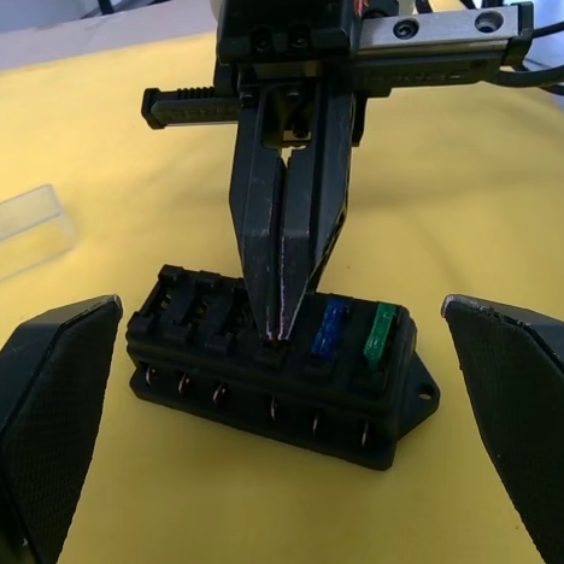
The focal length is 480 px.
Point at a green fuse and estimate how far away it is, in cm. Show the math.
Location: (386, 311)
Opposite edges: (368, 366), (388, 304)
Span in the image = √((388 - 368)² + (366 - 304)²) = 65 px
Real span ≈ 1.9 cm
Depth = focal length · real span / span in the image = 480 · 1.9 / 65 = 14.0 cm
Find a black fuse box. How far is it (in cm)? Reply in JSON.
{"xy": [342, 389], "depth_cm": 13.0}
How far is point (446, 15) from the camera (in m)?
0.131
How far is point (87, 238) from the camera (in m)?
0.241
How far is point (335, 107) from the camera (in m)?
0.138
